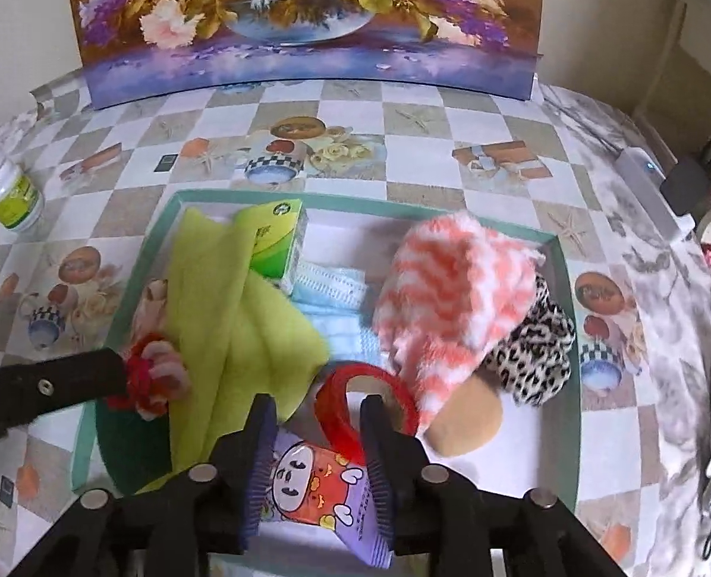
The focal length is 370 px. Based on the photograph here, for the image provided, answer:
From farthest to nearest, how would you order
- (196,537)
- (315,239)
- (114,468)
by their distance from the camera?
(315,239) > (114,468) > (196,537)

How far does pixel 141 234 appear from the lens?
27.0cm

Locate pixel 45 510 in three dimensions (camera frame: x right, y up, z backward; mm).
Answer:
(-219, -160, -153)

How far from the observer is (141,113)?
367 mm

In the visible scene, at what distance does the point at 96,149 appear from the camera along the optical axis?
13.25 inches

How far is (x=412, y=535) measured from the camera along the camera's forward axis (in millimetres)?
64

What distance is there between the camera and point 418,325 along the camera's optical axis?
182mm

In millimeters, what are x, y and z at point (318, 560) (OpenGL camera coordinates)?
(-16, -151, -161)

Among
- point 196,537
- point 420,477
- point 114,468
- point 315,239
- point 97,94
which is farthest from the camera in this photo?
point 97,94

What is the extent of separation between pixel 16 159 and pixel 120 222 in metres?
0.34

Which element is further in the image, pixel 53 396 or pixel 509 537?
pixel 53 396

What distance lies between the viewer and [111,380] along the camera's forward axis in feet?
0.39

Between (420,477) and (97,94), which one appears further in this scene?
(97,94)

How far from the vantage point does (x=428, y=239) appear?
7.50 inches

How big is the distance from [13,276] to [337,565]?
0.39 metres

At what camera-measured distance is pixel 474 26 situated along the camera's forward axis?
0.32 m

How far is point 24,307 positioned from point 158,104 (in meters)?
0.29

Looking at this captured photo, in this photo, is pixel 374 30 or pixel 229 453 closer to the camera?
pixel 229 453

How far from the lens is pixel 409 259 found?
189 millimetres

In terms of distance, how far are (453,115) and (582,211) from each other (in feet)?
0.53

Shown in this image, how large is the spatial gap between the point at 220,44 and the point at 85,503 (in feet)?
1.50

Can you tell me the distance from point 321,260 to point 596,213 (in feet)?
0.88

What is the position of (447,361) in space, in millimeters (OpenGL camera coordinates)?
(49, -38, -186)
